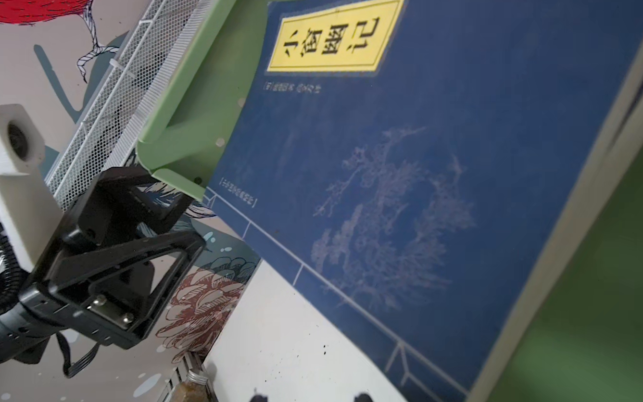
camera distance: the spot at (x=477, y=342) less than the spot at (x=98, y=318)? yes
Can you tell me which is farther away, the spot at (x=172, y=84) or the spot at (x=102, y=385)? the spot at (x=102, y=385)
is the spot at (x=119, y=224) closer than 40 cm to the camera yes
